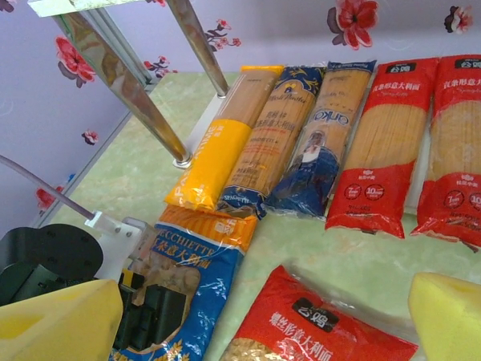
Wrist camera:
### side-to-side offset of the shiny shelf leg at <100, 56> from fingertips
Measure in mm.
My estimate is 187 mm to the left.

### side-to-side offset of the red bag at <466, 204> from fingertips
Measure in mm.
My estimate is 199 mm to the right.

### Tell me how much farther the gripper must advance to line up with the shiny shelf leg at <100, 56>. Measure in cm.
The shiny shelf leg at <100, 56>: 31.4 cm.

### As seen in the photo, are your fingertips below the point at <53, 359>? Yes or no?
No.

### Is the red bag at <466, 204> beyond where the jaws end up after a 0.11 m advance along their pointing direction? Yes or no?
Yes.

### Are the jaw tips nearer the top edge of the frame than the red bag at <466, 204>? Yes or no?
No.

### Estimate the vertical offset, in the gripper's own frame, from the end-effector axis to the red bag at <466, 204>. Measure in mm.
The gripper should go 84 mm down.

